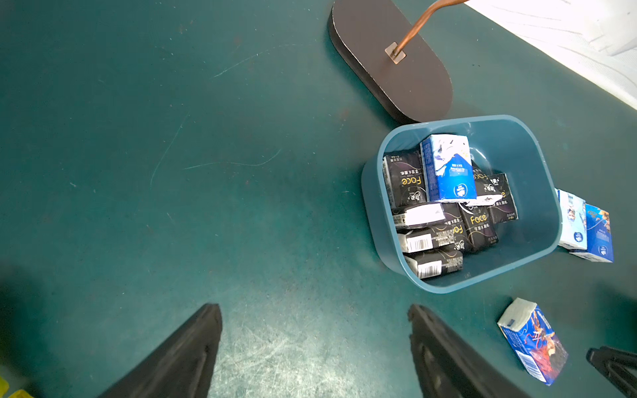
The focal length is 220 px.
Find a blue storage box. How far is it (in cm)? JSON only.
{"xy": [503, 143], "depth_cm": 30.0}
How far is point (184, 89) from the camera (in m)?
0.246
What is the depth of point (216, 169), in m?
0.240
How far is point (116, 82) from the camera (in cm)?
23.1
